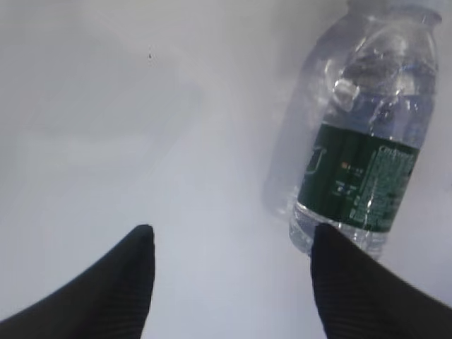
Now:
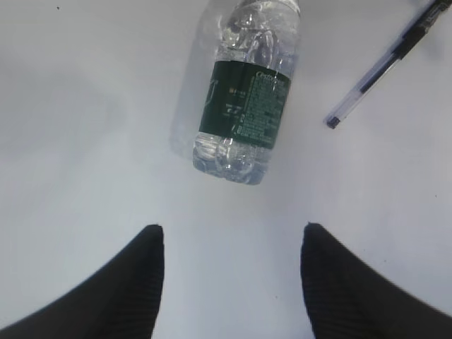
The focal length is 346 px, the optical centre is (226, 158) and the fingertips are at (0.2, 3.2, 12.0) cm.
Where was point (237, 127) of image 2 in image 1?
[350, 210]
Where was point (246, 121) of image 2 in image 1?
[361, 204]
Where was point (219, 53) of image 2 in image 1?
[327, 113]
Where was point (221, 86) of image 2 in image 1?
[330, 158]
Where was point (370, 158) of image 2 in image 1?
out of view
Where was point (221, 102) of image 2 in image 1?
[329, 178]
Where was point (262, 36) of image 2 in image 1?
[386, 102]
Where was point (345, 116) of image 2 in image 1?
out of view
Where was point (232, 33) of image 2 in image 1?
[346, 94]
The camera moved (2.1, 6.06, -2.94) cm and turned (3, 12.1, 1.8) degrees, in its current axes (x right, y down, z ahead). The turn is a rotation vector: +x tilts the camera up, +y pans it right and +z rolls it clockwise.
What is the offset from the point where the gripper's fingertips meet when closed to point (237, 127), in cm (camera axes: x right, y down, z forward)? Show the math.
Match in image 1: (350, 210)
Lens distortion: small
Without the rotation = (350, 210) rotated by (-3, -12.1, -1.8) degrees = (275, 223)
Disparity in y = 223 − 127 = 96 px
Pixels from centre = 223 − 158 = 65 px
Depth = (focal length × move down − pixels from centre × move ahead) ÷ disparity = (346 × 6.06 − 65 × (-2.94)) ÷ 96 = (2096.76 − (-191.1)) ÷ 96 = 2287.86 ÷ 96 = 23.8 cm
Right of the camera = (x − centre x) × depth ÷ focal length = (237 − 226) × 23.8 ÷ 346 = 0.8 cm
Down from the camera = (y − centre y) × depth ÷ focal length = (127 − 158) × 23.8 ÷ 346 = -2.1 cm
From the fingertips = (right, down, depth) − fingertips = (0.8, -2.1, 23.8) − (0.2, 3.2, 12.0) = (0.6, -5.3, 11.8) cm
Between the fingers? no
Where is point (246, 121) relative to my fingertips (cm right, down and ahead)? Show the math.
Match in image 1: (361, 204)
Lens distortion: small
Without the rotation = (361, 204) rotated by (-3, -12.1, -1.8) degrees = (284, 217)
Disparity in y = 217 − 121 = 96 px
Pixels from centre = 217 − 158 = 59 px
Depth = (focal length × move down − pixels from centre × move ahead) ÷ disparity = (346 × 6.06 − 59 × (-2.94)) ÷ 96 = (2096.76 − (-173.46)) ÷ 96 = 2270.22 ÷ 96 = 23.6 cm
Right of the camera = (x − centre x) × depth ÷ focal length = (246 − 226) × 23.6 ÷ 346 = 1.4 cm
Down from the camera = (y − centre y) × depth ÷ focal length = (121 − 158) × 23.6 ÷ 346 = -2.5 cm
From the fingertips = (right, down, depth) − fingertips = (1.4, -2.5, 23.6) − (0.2, 3.2, 12.0) = (1.2, -5.7, 11.6) cm
Between the fingers? no
